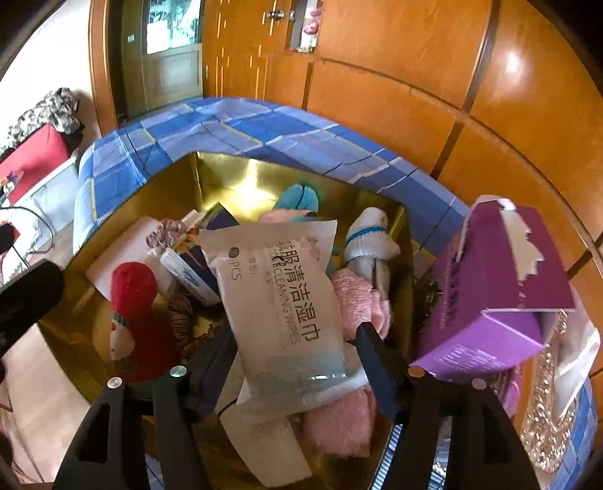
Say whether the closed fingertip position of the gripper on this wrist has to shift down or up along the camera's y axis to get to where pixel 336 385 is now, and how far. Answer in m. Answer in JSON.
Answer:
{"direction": "down", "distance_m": 0.027}

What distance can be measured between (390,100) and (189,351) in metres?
0.54

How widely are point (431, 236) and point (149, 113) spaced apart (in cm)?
351.7

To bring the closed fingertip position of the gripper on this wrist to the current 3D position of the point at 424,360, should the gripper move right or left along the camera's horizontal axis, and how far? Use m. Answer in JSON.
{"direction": "right", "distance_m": 0.079}

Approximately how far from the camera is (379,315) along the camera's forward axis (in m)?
0.15

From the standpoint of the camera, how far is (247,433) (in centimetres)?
11.1

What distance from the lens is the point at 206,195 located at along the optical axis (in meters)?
0.28

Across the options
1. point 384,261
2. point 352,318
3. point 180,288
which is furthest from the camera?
point 384,261

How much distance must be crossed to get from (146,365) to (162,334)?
0.03 m

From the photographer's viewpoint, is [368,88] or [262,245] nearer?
[262,245]

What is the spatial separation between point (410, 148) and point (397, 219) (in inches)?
11.51

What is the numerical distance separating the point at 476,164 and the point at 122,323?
546 mm

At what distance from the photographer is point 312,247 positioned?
12.7 centimetres

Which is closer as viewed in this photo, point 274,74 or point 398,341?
point 398,341

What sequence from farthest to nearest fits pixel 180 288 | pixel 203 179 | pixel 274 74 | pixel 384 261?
pixel 274 74, pixel 203 179, pixel 384 261, pixel 180 288

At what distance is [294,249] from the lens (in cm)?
12.3

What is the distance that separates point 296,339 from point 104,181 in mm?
425

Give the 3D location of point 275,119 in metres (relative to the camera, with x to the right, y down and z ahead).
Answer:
(-0.049, -0.340, 0.470)

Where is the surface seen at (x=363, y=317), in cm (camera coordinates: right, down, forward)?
(4.3, 3.5, 14.3)

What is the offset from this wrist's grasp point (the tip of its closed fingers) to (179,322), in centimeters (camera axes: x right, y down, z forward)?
(-8.7, 0.7, 2.2)

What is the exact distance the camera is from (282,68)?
1.654 ft

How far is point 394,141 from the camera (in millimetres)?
424

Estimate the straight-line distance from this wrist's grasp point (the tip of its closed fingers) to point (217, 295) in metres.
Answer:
0.07

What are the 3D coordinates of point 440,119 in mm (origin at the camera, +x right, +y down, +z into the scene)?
(277, -278, 318)

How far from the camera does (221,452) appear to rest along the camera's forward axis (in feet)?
0.38

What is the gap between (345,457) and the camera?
9.6 cm

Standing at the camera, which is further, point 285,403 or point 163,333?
point 163,333
